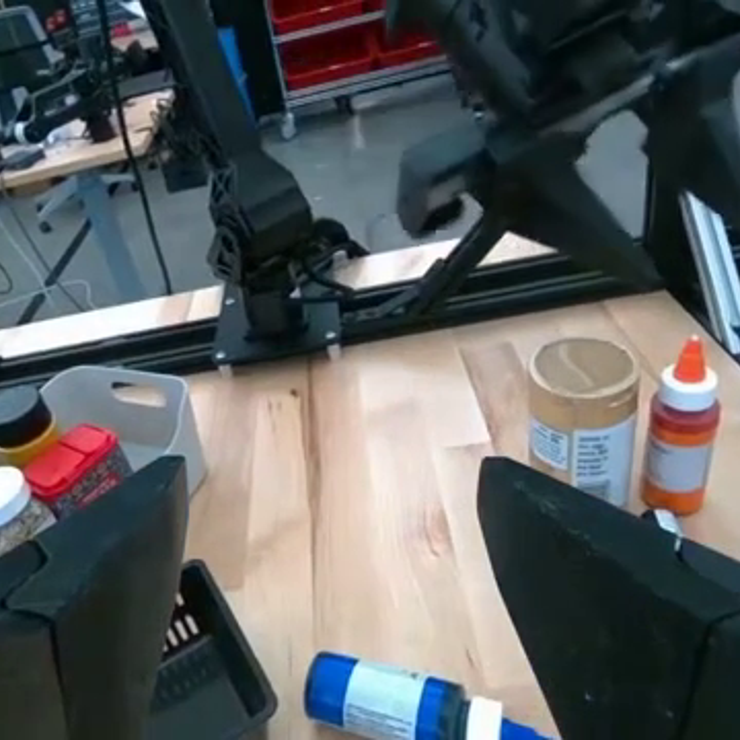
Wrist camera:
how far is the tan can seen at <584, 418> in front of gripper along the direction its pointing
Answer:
236 mm from the fingertips.
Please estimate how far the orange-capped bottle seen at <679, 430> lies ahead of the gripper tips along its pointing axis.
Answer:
246 mm or so.
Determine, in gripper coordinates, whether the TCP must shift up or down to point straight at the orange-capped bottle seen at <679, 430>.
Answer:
Move the gripper down.
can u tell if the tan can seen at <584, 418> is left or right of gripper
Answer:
It's right for the tan can seen at <584, 418>.
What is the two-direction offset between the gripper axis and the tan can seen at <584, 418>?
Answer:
It's 157 mm right and 90 mm down in the gripper's frame.
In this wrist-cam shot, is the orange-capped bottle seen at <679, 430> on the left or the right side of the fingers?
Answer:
Looks like right.
